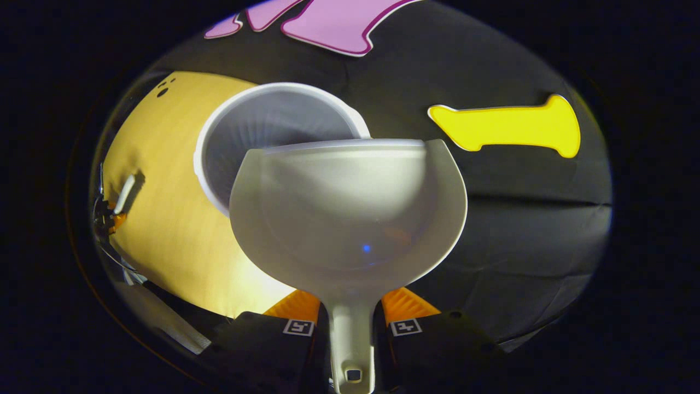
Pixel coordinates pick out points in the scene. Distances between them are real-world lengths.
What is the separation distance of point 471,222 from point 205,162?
2.387 feet

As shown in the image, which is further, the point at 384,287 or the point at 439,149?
the point at 439,149

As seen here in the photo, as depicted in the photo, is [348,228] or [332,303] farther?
[348,228]

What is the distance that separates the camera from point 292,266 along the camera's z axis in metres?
0.134

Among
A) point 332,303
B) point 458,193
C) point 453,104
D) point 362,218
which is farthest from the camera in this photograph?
point 453,104

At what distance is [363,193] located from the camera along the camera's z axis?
0.173 meters

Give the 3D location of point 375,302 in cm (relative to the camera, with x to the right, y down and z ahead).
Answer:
(1.6, 7.5, 9.6)

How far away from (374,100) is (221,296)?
28.15 inches

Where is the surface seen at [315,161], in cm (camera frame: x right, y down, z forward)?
(-3.6, -4.7, 17.3)

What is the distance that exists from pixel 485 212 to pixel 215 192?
721mm

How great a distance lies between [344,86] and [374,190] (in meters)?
0.303

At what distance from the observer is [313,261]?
152 millimetres

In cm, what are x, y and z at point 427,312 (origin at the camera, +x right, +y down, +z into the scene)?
(4.6, 7.5, 7.7)

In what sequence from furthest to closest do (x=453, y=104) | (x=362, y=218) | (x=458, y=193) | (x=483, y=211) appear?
(x=483, y=211) > (x=453, y=104) > (x=362, y=218) > (x=458, y=193)

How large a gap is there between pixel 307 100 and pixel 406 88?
18.4 cm

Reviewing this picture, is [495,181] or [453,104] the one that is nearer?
[453,104]

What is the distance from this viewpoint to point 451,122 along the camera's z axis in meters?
0.280

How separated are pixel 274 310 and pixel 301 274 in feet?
0.157

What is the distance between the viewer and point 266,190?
0.174 meters

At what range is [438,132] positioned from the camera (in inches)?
13.30

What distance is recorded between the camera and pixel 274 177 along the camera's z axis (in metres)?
0.175

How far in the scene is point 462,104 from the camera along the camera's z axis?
221mm

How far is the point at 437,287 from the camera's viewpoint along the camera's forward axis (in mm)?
540
